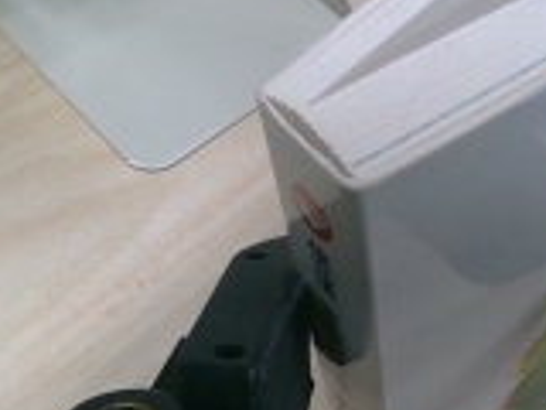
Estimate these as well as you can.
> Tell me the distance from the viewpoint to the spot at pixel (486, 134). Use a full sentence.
Measured from the camera, the spot at pixel (486, 134) is 6.9 cm away.
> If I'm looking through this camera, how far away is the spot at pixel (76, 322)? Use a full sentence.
From the lens, the spot at pixel (76, 322) is about 19.9 cm away.
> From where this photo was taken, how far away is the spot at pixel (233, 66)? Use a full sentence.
Relative to the camera, the spot at pixel (233, 66) sits at a depth of 23.8 cm.
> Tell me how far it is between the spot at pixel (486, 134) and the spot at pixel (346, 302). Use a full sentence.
Taking depth into account, the spot at pixel (486, 134) and the spot at pixel (346, 302) are 2.6 cm apart.
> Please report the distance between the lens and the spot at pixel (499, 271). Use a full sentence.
From where the picture was taken, the spot at pixel (499, 271) is about 8.7 cm away.
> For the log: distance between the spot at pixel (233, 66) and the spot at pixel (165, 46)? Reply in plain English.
Straight-line distance, the spot at pixel (233, 66) to the spot at pixel (165, 46): 2.2 cm.
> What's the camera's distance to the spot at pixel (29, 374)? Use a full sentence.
The scene depth at the spot at pixel (29, 374) is 19.3 cm.
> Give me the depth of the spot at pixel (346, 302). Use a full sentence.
The spot at pixel (346, 302) appears at a camera distance of 8.3 cm.
